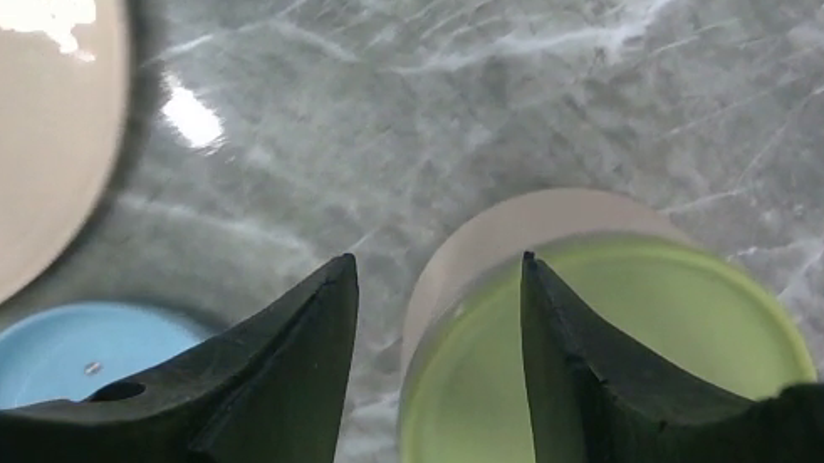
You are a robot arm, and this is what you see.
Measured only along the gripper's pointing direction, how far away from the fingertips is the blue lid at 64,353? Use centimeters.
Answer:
Roughly 2.2 cm.
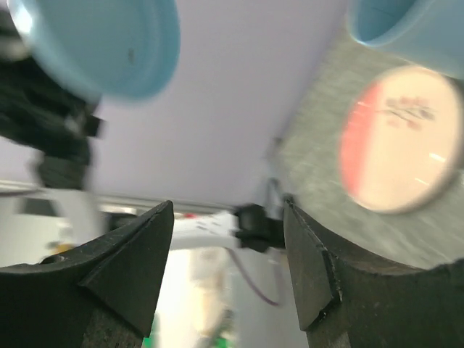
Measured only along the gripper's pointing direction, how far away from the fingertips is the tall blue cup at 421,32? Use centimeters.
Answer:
Roughly 15.9 cm.
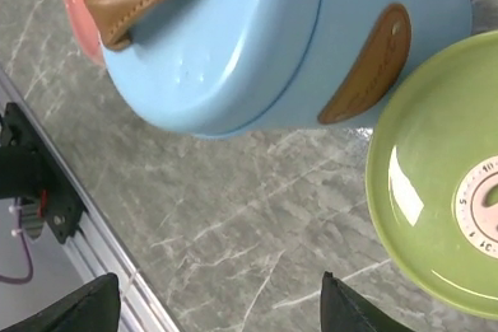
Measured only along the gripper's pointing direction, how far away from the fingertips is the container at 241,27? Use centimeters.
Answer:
Roughly 6.9 cm.
